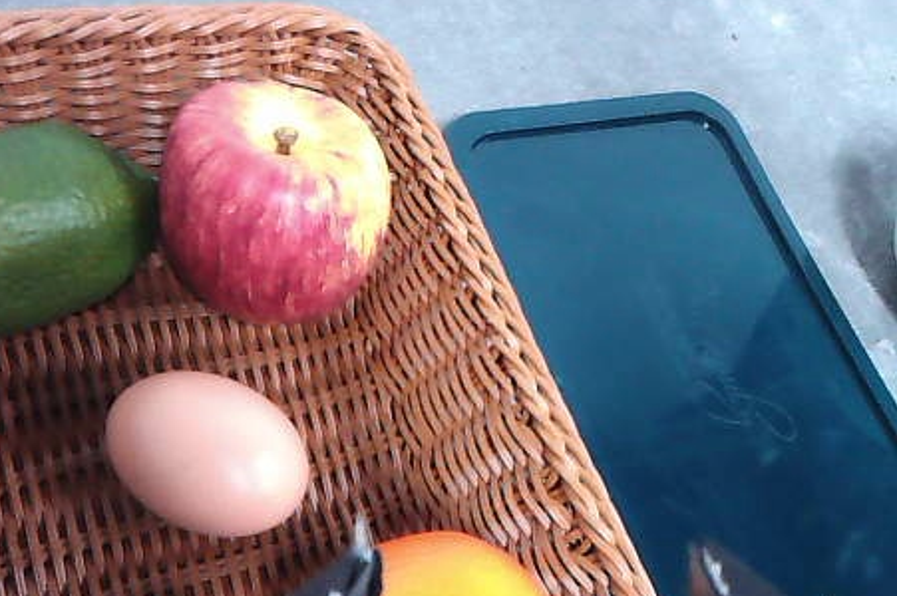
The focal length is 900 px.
Is it untrue that the avocado is not right of the egg at (201, 446)?
[A] yes
[B] no
[B] no
If the picture stays fixed, which way must the frame move to put the basket at (36, 595) in the centre, right or left?
[A] right
[B] left
[B] left
Sweeping the gripper from the image's right edge toward its left edge, which object does it meet first, the apple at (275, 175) or the avocado?
[A] the avocado
[B] the apple
[B] the apple
Cutting away the image from the bottom up, is the egg at (201, 446) gone before the avocado?
[A] yes
[B] no
[A] yes
